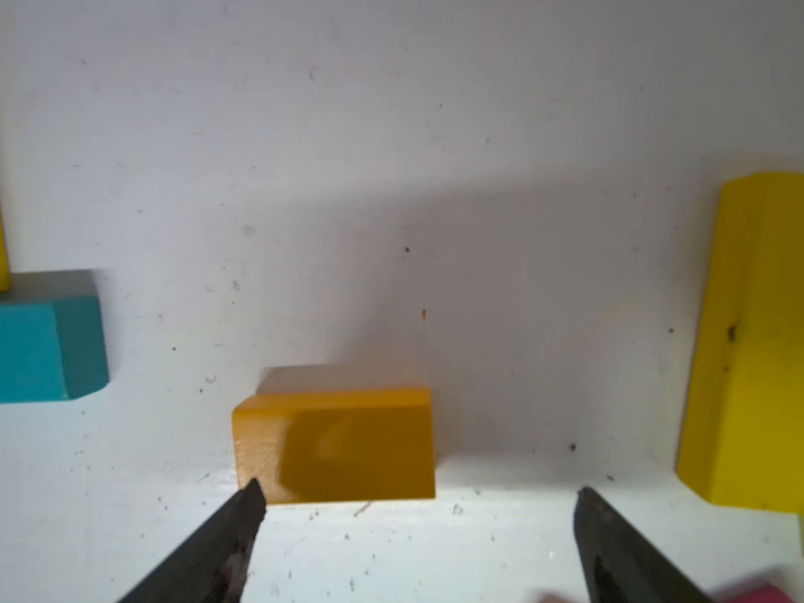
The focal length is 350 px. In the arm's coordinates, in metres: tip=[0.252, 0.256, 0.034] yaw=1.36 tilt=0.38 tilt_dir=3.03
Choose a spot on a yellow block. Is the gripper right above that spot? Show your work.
Yellow block: pixel (784, 255)
Where the gripper would land: (410, 490)
Offset right in the image ≈ 0.105 m
Offset up in the image ≈ 0.065 m
Image right, in the arm's axes = (cos(yaw), sin(yaw)) = (cos(1.36), sin(1.36)) = (0.209, 0.978)
Image up, in the arm's axes = (-sin(yaw), cos(yaw)) = (-0.978, 0.209)
Move = offset right * image right + offset up * image up = 0.105 * (0.209, 0.978) + 0.065 * (-0.978, 0.209) = (-0.042, 0.116) m
New position = tip + move = (0.252, 0.256) + (-0.042, 0.116) = (0.210, 0.372) m
Distance to move = sqrt((-0.042)^2 + 0.116^2) = 0.123 m
Lined up (within 0.02 m)? 0.123 >= 0.02, so no
